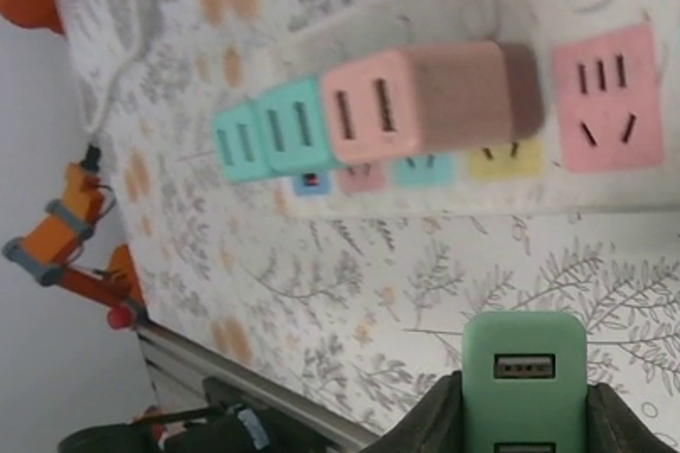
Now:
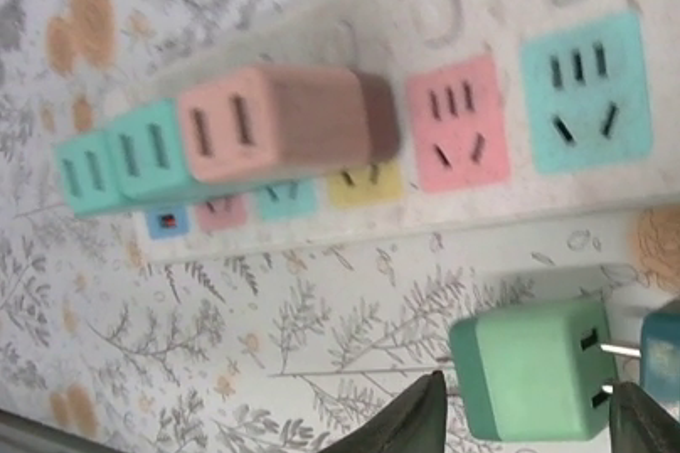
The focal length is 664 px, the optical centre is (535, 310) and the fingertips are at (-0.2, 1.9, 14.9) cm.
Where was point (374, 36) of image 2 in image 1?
[518, 0]
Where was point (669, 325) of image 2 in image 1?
out of view
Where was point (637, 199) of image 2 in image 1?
out of view
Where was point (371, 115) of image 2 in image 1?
[513, 90]
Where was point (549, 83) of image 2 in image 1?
out of view
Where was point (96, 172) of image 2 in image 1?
[246, 143]
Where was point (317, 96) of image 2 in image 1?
[458, 76]
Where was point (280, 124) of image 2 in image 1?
[422, 111]
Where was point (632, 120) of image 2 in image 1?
out of view
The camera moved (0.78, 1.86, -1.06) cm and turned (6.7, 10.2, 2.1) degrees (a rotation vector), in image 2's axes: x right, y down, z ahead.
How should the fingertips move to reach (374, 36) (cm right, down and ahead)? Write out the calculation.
In image 1: (518, 0)
Lens distortion: small
With the camera's turn undone = (518, 0) rotated by (-6.7, -10.2, -2.1) degrees = (392, 88)
Disparity in y = 88 - 36 = 52 px
Pixels from centre = 88 - 310 = -222 px
Depth = (focal length * move down - pixels from centre * move ahead) / disparity = (664 * 1.86 - (-222) * (-1.06)) / 52 = (1235.04 - 235.32) / 52 = 999.72 / 52 = 19.2 cm
Right of the camera = (x - centre x) * depth / focal length = (374 - 535) * 19.2 / 664 = -4.7 cm
Down from the camera = (y - centre y) * depth / focal length = (36 - 310) * 19.2 / 664 = -7.9 cm
Offset = (right, down, depth) - fingertips = (-4.7, -7.9, 19.2) - (-0.2, 1.9, 14.9) = (-4.5, -9.8, 4.3) cm
Between the fingers? no
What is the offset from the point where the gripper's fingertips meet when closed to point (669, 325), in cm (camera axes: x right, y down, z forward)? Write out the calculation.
In image 1: out of view, so can't triangulate
Depth ≈ 17.1 cm
Right of the camera = (x - centre x) * depth / focal length = (669 - 535) * 17.1 / 664 = 3.5 cm
Down from the camera = (y - centre y) * depth / focal length = (325 - 310) * 17.1 / 664 = 0.4 cm
Offset = (right, down, depth) - fingertips = (3.5, 0.4, 17.1) - (-0.2, 1.9, 14.9) = (3.7, -1.5, 2.2) cm
Between the fingers? no
